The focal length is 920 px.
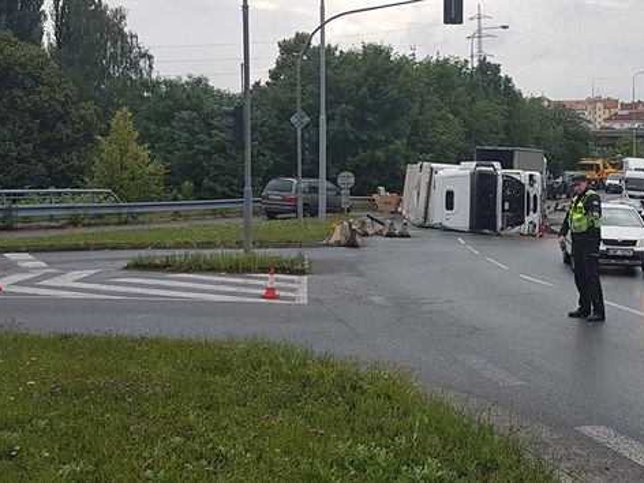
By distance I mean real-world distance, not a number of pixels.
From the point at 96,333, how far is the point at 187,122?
36.4 meters

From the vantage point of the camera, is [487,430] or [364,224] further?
[364,224]

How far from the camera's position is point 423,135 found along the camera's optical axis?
53995mm

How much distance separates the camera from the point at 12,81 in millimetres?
49742

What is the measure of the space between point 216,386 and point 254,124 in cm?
4110

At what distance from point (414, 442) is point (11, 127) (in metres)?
46.7

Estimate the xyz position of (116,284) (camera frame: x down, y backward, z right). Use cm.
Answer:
(75, -1604, -357)

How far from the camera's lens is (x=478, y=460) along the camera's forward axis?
5480 mm

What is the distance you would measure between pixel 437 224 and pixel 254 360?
87.4ft

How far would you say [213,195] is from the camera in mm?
44883

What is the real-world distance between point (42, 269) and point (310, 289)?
6332 millimetres

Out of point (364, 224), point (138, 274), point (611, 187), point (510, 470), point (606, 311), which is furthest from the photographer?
point (611, 187)

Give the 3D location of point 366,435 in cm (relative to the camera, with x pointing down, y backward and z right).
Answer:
(124, -588, 28)

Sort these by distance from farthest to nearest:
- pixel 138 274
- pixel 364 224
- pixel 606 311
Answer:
pixel 364 224 → pixel 138 274 → pixel 606 311

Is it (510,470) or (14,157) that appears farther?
(14,157)

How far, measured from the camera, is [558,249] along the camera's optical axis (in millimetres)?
26056

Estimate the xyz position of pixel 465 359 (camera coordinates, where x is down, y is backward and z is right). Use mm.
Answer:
(1234, -9584, 1505)

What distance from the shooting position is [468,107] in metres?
70.6

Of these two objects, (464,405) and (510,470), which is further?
(464,405)

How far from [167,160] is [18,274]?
28991 millimetres

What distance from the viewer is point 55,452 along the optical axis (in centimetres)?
542

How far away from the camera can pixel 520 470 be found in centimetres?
535

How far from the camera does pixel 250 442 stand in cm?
565
